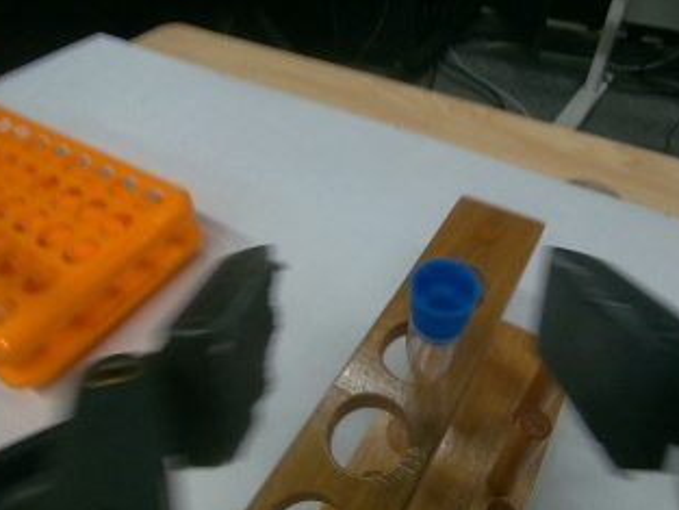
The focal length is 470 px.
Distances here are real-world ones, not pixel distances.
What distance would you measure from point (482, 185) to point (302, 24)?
1.40m

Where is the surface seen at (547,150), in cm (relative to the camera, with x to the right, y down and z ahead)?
(17.0, -8.5, 37.7)

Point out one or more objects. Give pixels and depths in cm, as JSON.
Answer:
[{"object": "wooden rack", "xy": [411, 428], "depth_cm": 12.9}, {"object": "capped tube", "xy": [441, 313], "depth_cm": 10.7}]

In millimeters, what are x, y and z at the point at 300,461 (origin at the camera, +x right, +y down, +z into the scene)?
(-10, 55, 126)

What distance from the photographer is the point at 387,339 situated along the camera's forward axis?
0.15 metres

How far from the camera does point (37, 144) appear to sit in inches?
12.71

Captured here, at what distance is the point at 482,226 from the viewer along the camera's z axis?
0.586ft

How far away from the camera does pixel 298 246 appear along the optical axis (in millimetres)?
299

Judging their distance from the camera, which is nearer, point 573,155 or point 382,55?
point 573,155

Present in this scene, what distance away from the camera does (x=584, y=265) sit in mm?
82

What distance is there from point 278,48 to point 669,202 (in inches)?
56.68

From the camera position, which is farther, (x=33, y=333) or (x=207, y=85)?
(x=207, y=85)

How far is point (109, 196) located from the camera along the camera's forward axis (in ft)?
0.88

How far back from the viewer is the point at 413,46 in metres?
1.54

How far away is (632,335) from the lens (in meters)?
0.06

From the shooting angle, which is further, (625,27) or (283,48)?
(625,27)

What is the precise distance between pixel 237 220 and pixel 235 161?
67 millimetres

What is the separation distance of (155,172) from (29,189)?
9.5 centimetres
